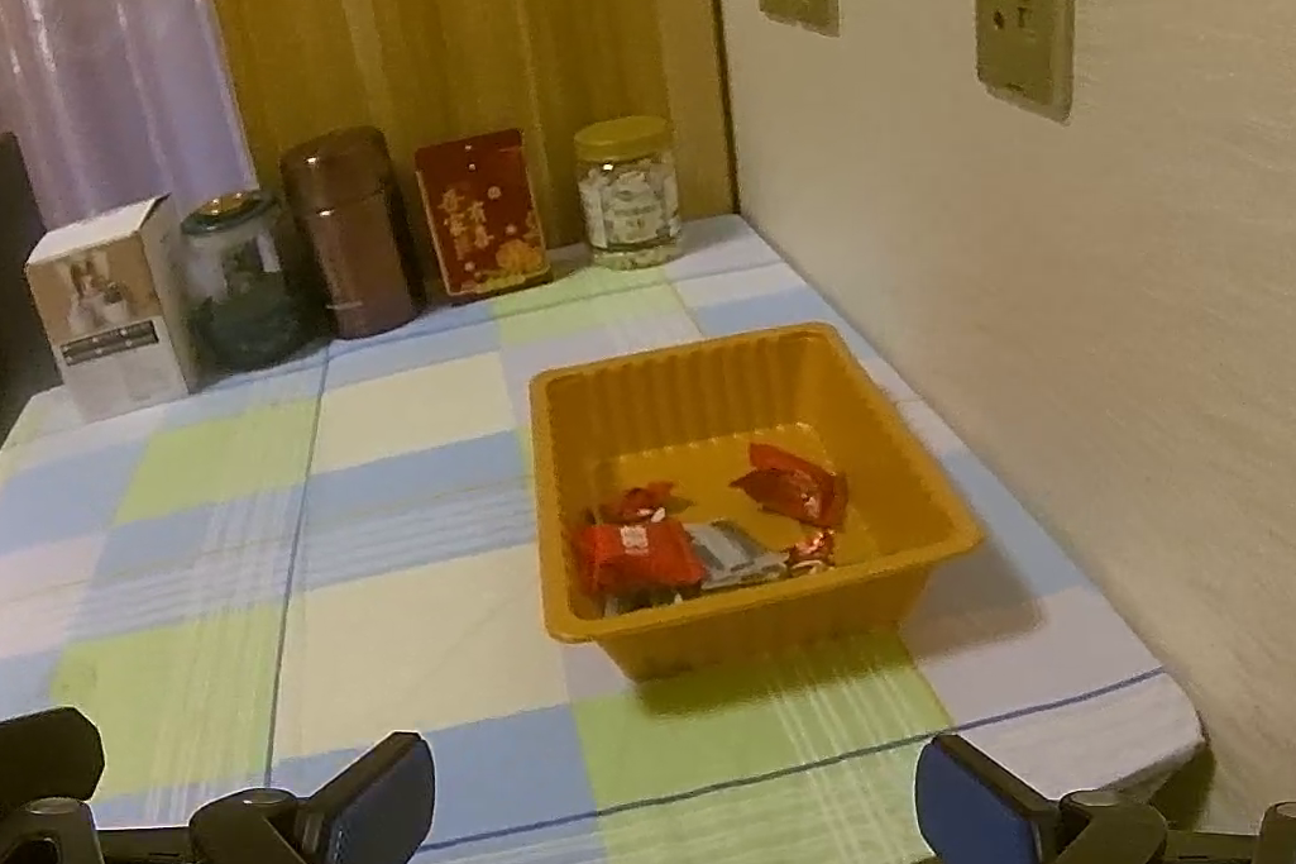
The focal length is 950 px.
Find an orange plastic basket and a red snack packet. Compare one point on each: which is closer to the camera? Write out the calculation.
Orange plastic basket: at (680, 415), depth ≈ 65.9 cm
Red snack packet: at (787, 483), depth ≈ 57.5 cm
Comparison: 57.5 < 65.9
Closer: red snack packet
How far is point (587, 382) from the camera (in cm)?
63.9
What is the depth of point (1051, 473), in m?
0.529
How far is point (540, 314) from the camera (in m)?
0.879
